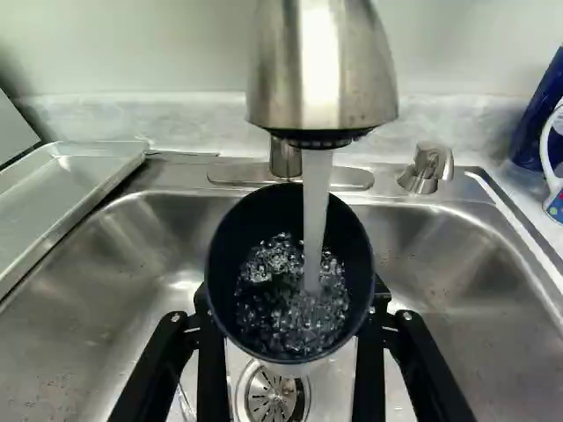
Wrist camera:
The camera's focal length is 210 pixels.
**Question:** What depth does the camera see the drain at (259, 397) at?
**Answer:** Approximately 31.4 centimetres.

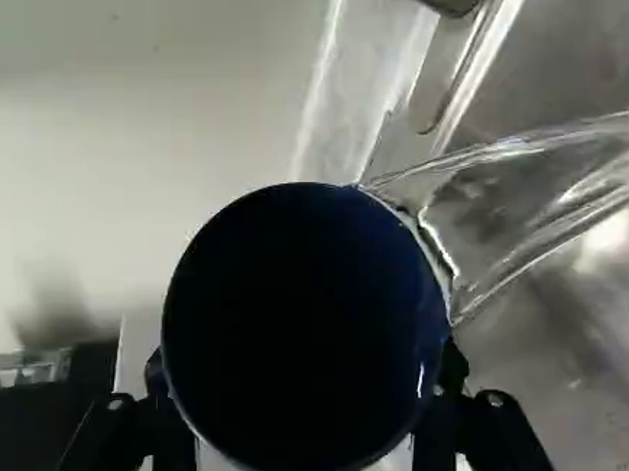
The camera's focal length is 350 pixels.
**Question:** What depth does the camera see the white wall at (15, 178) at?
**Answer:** Approximately 39.6 centimetres.

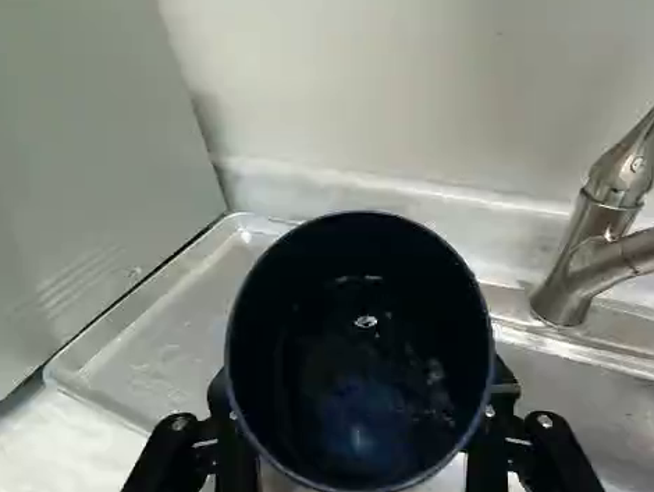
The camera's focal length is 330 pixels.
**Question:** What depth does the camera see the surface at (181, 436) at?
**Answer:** Approximately 11.6 centimetres.

